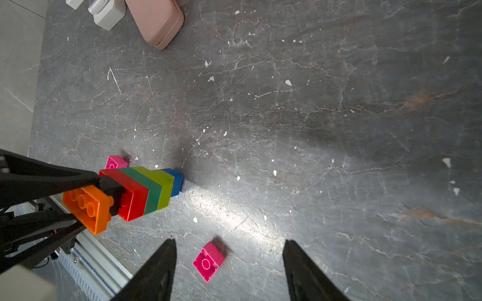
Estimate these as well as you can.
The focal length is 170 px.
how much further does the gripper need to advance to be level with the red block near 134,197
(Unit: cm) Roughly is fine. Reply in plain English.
About 8 centimeters.
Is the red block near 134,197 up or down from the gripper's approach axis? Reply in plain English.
You'd move down.
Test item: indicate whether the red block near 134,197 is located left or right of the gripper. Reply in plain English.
Should be left.
